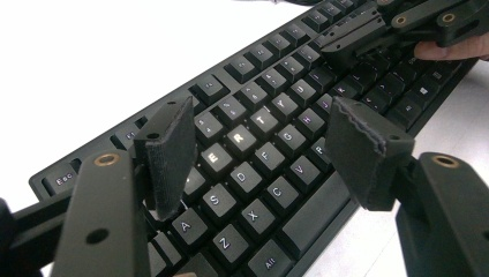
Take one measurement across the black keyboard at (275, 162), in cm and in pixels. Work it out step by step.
Actual size ≈ 13.0 cm
Opposite edges: (217, 65), (326, 245)
Apparent size = √((326 - 217)² + (245 - 65)²) = 210 px
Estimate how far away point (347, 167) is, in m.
0.094
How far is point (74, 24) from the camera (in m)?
0.204
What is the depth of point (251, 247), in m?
0.124
